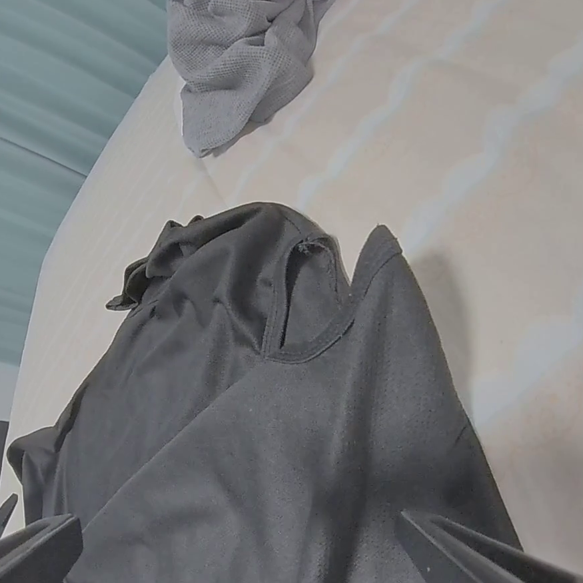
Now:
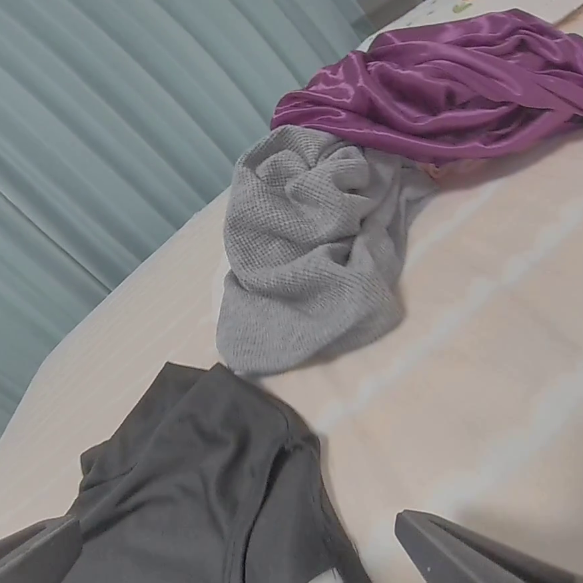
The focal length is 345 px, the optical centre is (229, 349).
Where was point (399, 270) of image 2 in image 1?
[311, 50]
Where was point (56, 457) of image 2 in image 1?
[81, 301]
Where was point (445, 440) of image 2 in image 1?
[336, 128]
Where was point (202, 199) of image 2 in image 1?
[154, 60]
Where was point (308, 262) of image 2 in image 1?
[231, 51]
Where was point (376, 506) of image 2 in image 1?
[298, 178]
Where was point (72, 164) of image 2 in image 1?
[17, 66]
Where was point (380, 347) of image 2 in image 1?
[296, 98]
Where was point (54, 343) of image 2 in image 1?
[50, 244]
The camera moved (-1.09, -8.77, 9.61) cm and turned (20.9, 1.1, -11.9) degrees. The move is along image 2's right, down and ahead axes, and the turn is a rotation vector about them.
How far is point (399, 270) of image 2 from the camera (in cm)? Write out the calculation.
In image 1: (311, 50)
Lens distortion: too large to triangulate
Depth by eye ≈ 22.4 cm
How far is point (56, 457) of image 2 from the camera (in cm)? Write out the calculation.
In image 1: (81, 301)
Lens distortion: too large to triangulate
Depth by eye ≈ 46.7 cm
